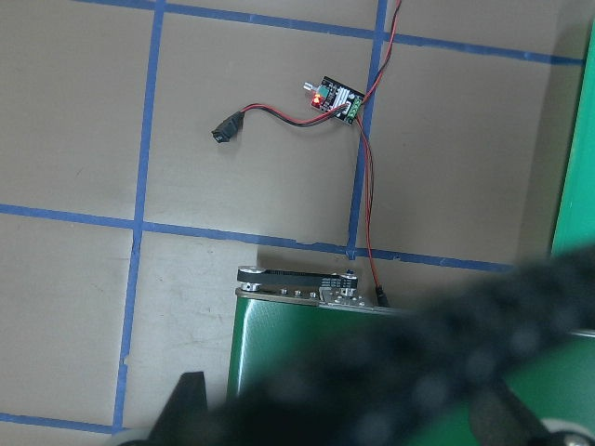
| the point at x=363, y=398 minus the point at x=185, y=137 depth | -345 mm. |
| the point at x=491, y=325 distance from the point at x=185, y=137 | 397 mm. |
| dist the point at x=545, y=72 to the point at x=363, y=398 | 482 mm. |
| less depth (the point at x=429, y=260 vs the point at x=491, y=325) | The point at x=491, y=325. |
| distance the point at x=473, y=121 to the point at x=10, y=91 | 507 mm. |
